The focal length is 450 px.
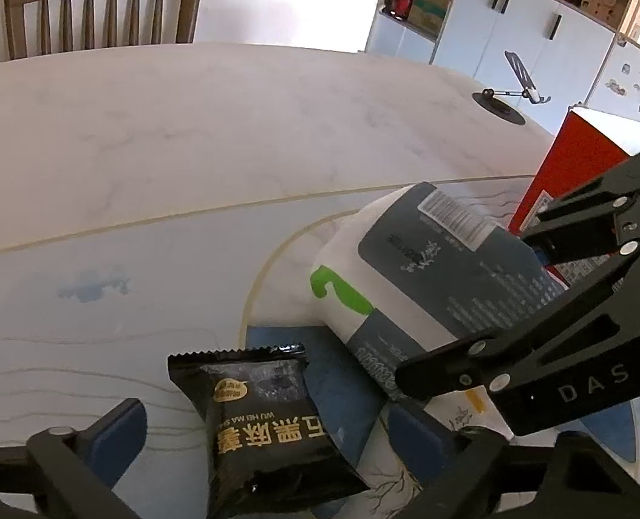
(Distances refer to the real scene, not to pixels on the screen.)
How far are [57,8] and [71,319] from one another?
981 millimetres

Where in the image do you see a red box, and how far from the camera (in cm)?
[582,166], 26.6 cm

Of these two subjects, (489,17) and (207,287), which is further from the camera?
(489,17)

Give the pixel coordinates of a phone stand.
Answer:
(515, 93)

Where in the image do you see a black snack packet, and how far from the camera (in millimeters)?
(272,433), 128 millimeters

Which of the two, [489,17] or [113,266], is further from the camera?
[489,17]

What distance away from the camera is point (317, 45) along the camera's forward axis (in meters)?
1.260

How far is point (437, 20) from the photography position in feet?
7.930

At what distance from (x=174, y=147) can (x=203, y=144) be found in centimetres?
2.1

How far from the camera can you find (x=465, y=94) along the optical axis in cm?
57.1

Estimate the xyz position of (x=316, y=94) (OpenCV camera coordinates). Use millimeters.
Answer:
(-1, -161, 422)

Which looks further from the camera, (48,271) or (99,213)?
(99,213)

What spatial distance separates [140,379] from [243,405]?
5.7cm

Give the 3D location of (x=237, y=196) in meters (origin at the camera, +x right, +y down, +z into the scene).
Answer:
(-0.049, -0.039, 0.272)

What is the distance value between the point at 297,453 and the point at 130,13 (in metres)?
1.093

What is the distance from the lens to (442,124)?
0.454 m

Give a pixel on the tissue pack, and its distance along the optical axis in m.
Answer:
(430, 281), 0.182 m

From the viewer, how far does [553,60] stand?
1.871 m

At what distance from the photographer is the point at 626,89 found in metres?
1.584

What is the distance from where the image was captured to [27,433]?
0.136 m

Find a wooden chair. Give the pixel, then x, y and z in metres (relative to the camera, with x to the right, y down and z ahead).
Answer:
(102, 8), at (-0.484, -0.604, 0.860)

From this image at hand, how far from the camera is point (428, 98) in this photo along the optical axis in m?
0.506
